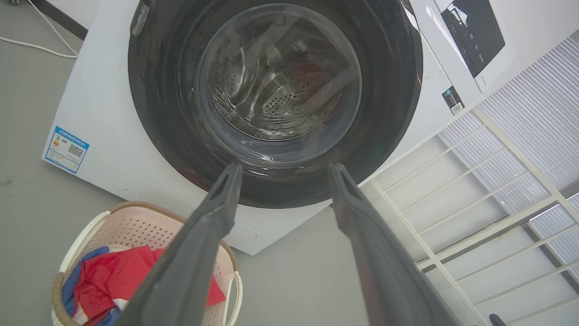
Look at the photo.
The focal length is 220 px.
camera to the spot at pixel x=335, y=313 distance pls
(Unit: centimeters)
87.6 centimeters from the camera.

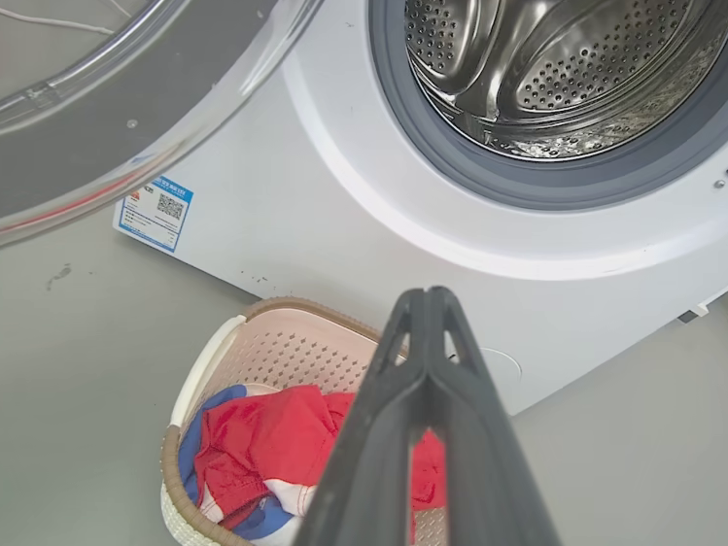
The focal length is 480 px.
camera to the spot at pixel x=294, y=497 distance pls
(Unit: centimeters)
39.1 centimeters from the camera.

